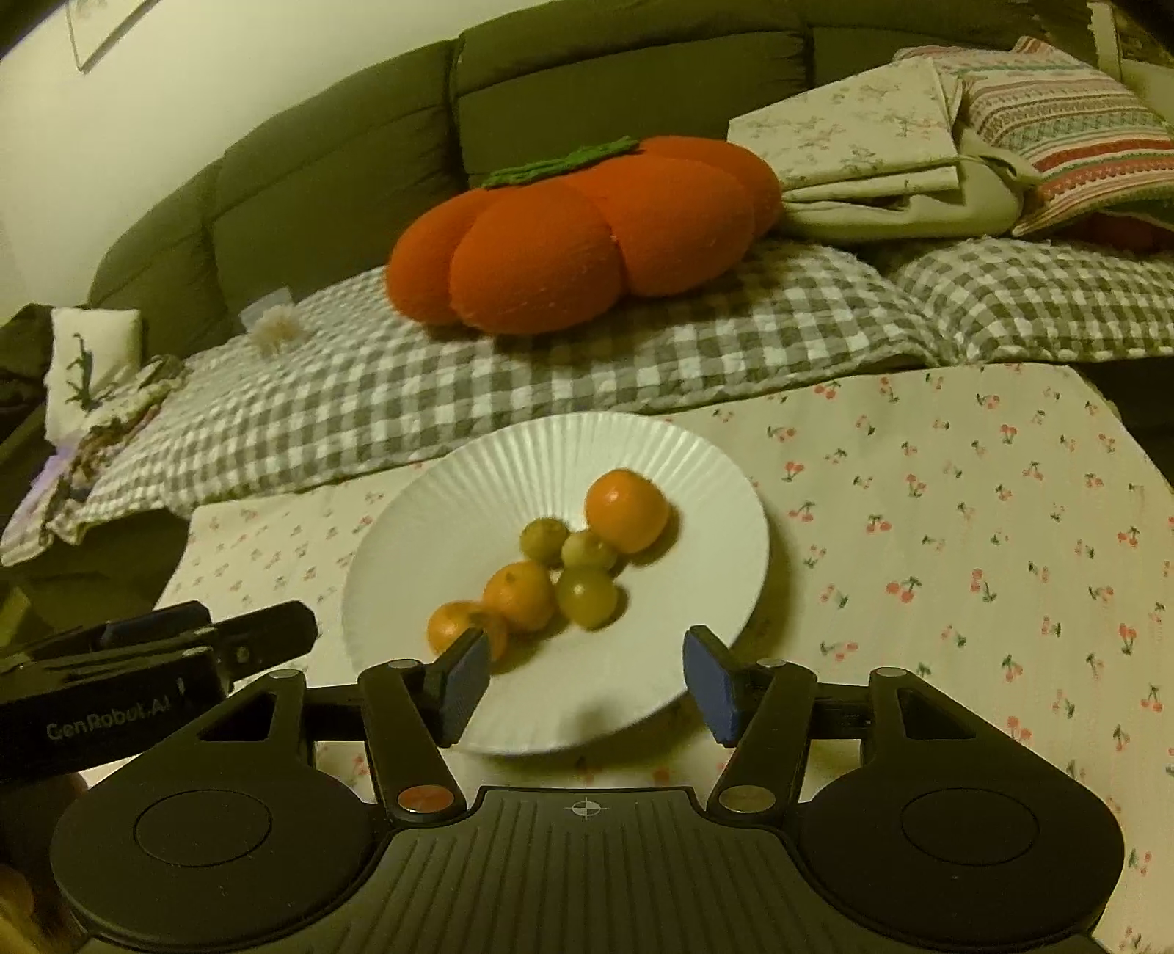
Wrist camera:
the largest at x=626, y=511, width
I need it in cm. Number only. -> 4.1
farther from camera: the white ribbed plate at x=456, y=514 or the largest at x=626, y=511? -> white ribbed plate
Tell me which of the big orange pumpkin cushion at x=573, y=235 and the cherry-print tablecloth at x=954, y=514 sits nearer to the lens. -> cherry-print tablecloth
